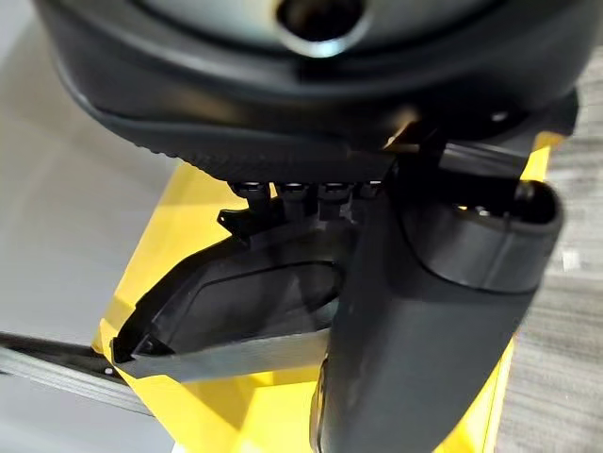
Checking: how far is the surface at x=372, y=154 from my camera right now? Reply in plain English.
The surface at x=372, y=154 sits about 64 mm away.
Checking: how far is the surface at x=294, y=167 from my camera right now? Reply in plain English.
The surface at x=294, y=167 sits about 74 mm away.
Checking: how far is the surface at x=386, y=158 from my camera right now? Reply in plain English.
The surface at x=386, y=158 sits about 65 mm away.
Checking: how far is the surface at x=123, y=122 from my camera right now? Reply in plain English.
The surface at x=123, y=122 sits about 58 mm away.
Checking: how far is the surface at x=138, y=327 from my camera right now? Reply in plain English.
The surface at x=138, y=327 sits about 115 mm away.
Checking: how far is the surface at x=304, y=176 from my camera right now? Reply in plain English.
The surface at x=304, y=176 sits about 79 mm away.
